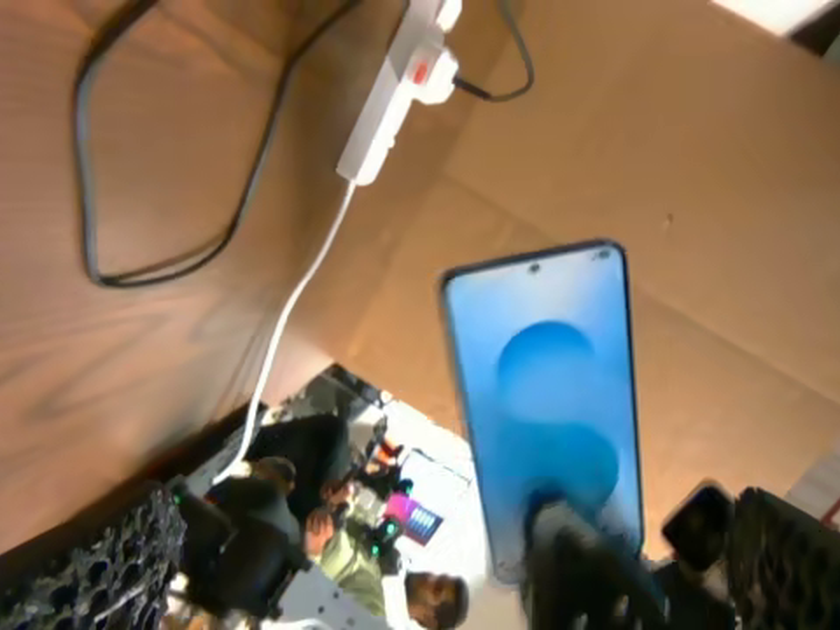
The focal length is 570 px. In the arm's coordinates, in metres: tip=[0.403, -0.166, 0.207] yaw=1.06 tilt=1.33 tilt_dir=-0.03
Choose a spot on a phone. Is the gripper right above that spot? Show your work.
Phone: at (534, 305)
Going straight down, the gripper lands: left of the picture
Gap right in the picture ≈ 0.057 m
Gap up in the picture ≈ -0.130 m
Picture right, in the arm's axes = (cos(yaw), sin(yaw)) = (cos(1.06), sin(1.06)) = (0.489, 0.872)
Picture up, in the arm's axes = (-sin(yaw), cos(yaw)) = (-0.872, 0.489)
Move = gap right · picture right + gap up · picture up = 0.057 · (0.489, 0.872) + (-0.130) · (-0.872, 0.489) = (0.141, -0.014) m
Goal = tip + move = (0.403, -0.166) + (0.141, -0.014) = (0.544, -0.180) m
Length of the move = √(0.141² + (-0.014)²) = 0.142 m
Lined up (within 0.02 m)? 0.142 ≥ 0.02, so no
